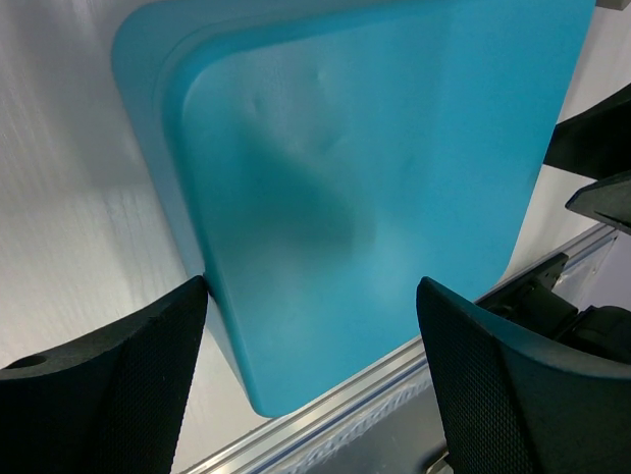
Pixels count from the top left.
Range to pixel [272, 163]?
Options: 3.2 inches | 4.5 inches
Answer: 4.5 inches
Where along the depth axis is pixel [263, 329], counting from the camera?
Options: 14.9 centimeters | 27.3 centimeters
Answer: 14.9 centimeters
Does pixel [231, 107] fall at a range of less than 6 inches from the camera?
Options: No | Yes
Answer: Yes
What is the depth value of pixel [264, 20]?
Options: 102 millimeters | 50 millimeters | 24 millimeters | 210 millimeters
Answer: 102 millimeters
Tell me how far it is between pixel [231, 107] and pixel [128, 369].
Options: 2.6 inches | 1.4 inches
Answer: 2.6 inches
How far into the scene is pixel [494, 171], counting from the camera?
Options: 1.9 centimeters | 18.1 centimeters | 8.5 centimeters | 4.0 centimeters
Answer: 18.1 centimeters
